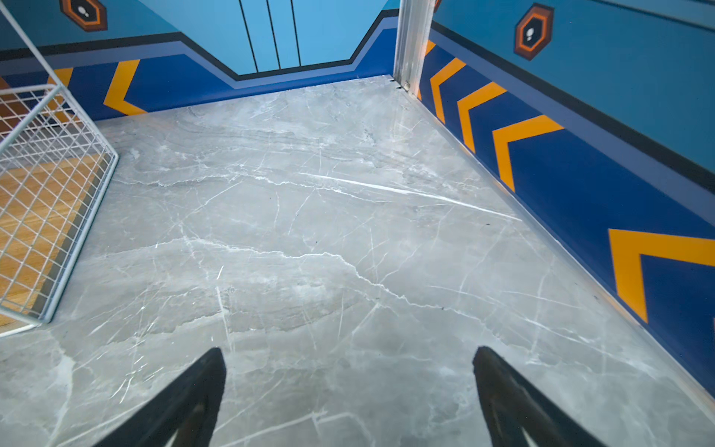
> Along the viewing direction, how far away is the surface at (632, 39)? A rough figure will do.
roughly 0.19 m
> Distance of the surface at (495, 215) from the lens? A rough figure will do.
roughly 0.24 m
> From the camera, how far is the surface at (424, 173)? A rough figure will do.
roughly 0.28 m
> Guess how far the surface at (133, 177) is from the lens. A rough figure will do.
roughly 0.28 m
